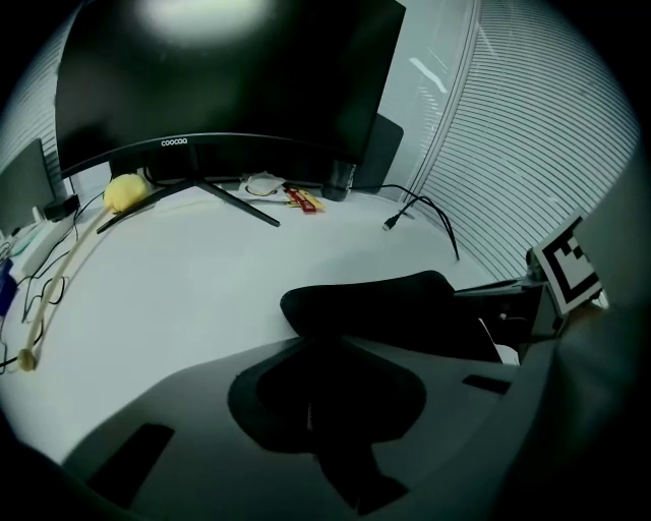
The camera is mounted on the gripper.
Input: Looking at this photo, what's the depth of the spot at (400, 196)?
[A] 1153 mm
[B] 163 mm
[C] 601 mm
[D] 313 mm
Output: C
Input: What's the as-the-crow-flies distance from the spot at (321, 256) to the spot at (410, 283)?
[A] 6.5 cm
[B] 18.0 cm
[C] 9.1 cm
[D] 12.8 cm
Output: D
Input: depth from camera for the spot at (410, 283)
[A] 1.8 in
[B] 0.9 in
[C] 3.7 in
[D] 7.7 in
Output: D
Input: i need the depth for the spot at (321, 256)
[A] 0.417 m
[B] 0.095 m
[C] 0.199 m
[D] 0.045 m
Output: C
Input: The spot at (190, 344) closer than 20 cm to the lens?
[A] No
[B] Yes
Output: B
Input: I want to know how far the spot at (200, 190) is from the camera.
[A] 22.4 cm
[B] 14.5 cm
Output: A
